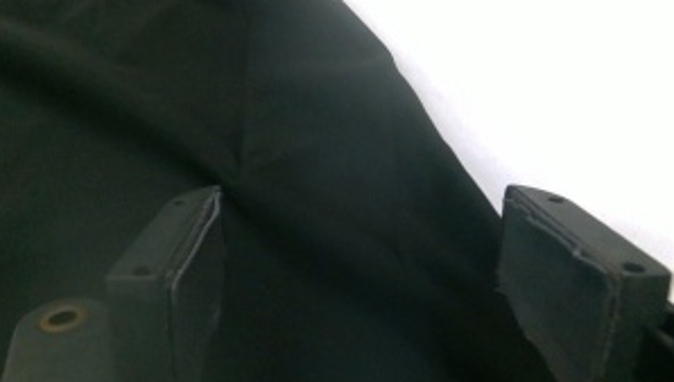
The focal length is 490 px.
Kindly provide the distance between the point at 568,301 and the point at 634,326. (Unit: inches)
0.4
What's the 3D distance the point at 446,123 to the point at 591,249 (inches)?
3.8
Estimate the distance between the camera and the point at 634,326. (Unit: inches)
2.7
